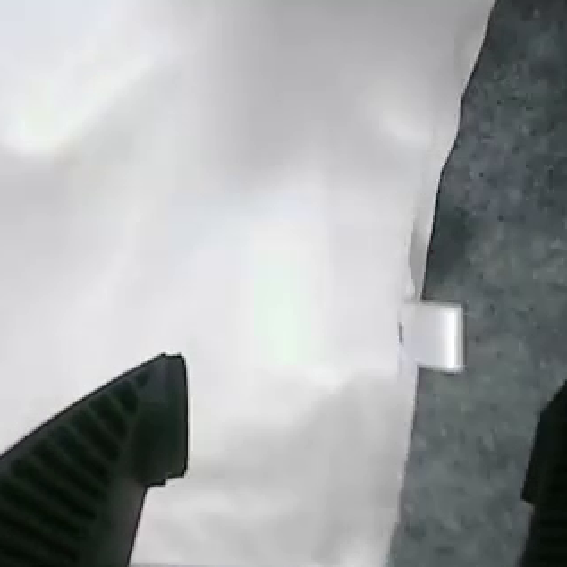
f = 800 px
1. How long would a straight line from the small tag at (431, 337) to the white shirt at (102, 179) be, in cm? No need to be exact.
Approx. 8 cm
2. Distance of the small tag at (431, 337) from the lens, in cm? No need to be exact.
Approx. 19 cm
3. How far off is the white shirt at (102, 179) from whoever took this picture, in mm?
Approx. 184 mm
